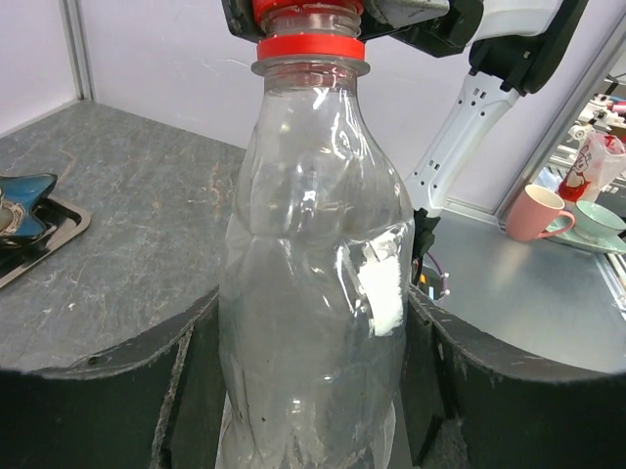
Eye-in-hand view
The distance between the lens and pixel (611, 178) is 91 cm.
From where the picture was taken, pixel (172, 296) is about 53 cm away.
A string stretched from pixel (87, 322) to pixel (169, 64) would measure 60 cm.
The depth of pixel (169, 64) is 83 cm.
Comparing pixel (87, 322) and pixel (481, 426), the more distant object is pixel (87, 322).
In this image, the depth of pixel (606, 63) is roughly 66 cm.
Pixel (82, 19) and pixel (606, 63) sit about 103 cm from each other.
